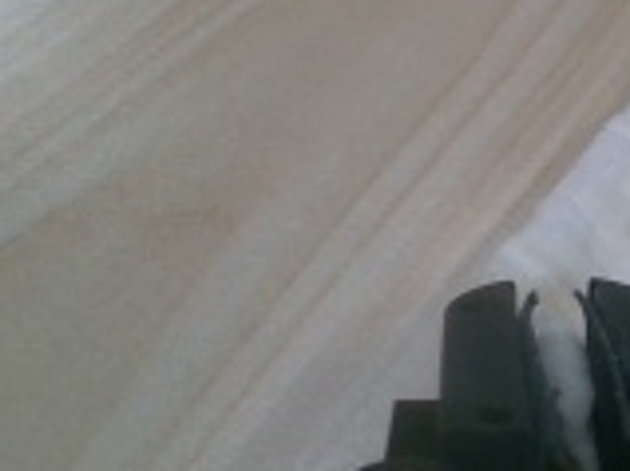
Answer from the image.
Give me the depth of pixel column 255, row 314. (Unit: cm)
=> Approximately 12.1 cm.
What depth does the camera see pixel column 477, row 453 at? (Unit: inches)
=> Approximately 2.9 in.
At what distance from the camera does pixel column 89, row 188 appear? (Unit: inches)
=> Approximately 5.3 in.
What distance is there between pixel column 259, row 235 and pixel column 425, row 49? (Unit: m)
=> Approximately 0.044 m.
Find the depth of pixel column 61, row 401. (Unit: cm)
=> Approximately 11.7 cm.
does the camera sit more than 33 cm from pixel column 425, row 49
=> No.
